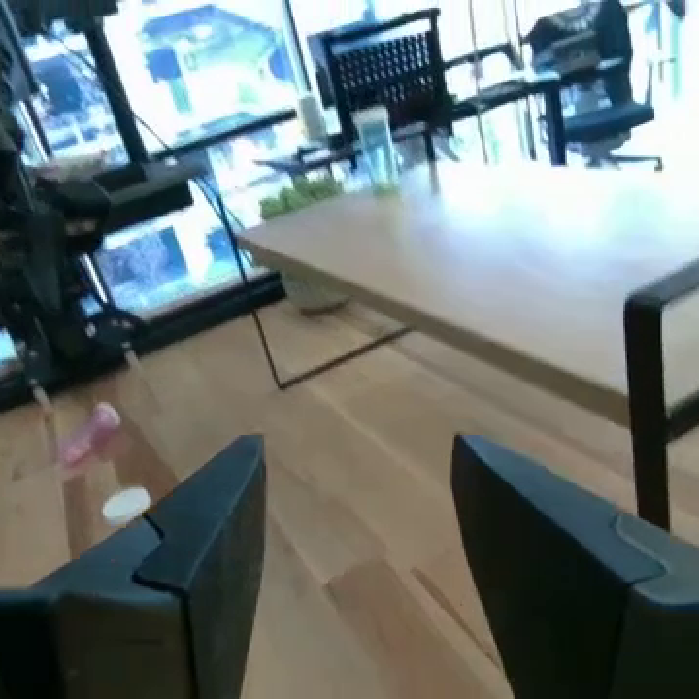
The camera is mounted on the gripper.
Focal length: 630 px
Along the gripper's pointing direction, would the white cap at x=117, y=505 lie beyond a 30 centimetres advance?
no
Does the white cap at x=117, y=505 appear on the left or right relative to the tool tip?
left
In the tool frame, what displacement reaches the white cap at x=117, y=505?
12.0 centimetres left, then 15.2 centimetres down, then 20.7 centimetres forward
